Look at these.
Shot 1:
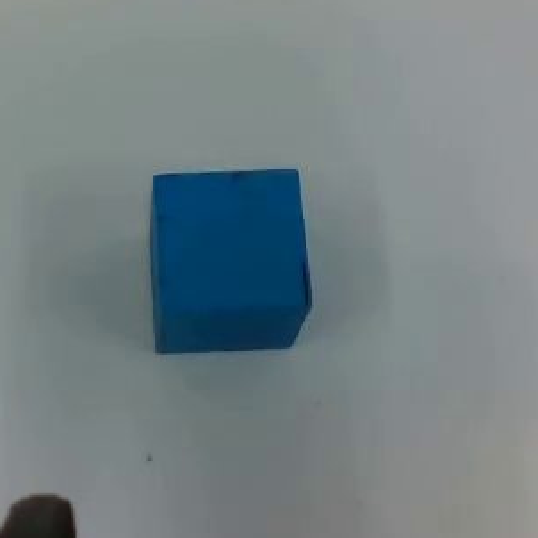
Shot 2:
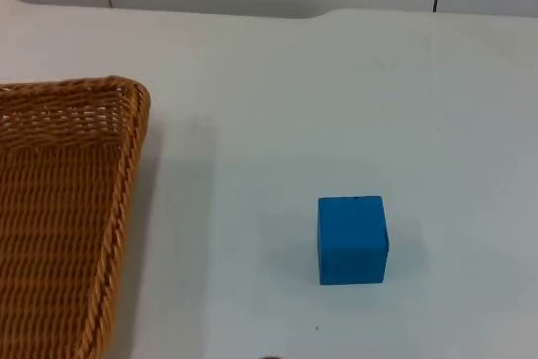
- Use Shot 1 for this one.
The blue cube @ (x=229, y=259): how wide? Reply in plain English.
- I'd estimate 0.050 m.
